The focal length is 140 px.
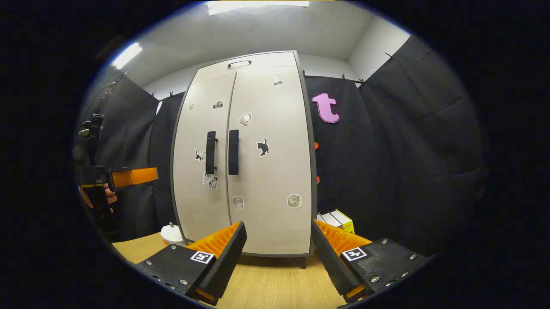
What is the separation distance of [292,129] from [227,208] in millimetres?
341

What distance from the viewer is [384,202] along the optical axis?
62.7 centimetres

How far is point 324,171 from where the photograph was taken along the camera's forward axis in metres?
0.803

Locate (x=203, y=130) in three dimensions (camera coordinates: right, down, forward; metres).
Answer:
(-0.248, -0.108, 0.416)

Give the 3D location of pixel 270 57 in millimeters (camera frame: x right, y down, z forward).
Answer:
(-23, -512, 459)

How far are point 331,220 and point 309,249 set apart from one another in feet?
0.465

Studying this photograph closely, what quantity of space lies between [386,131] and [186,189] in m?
1.119

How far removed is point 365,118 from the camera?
0.802m

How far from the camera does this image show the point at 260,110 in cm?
40.8

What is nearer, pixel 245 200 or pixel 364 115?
pixel 245 200

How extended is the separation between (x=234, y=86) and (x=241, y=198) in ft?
1.475

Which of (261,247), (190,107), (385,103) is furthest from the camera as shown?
(385,103)

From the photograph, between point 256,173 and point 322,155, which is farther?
point 322,155

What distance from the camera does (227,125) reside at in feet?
1.343

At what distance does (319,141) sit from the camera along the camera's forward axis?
32.87 inches

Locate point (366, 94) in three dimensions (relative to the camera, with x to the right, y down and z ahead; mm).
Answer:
(741, -591, 823)

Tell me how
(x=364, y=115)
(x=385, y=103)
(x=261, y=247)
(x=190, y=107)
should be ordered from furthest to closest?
(x=364, y=115) → (x=385, y=103) → (x=190, y=107) → (x=261, y=247)

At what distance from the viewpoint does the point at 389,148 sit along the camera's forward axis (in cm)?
63.9

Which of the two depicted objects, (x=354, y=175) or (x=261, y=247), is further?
(x=354, y=175)

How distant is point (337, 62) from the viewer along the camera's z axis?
145.4 cm

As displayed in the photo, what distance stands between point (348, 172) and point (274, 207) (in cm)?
61.6

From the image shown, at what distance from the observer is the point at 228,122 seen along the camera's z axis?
16.18 inches

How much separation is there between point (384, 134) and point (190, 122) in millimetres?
1065
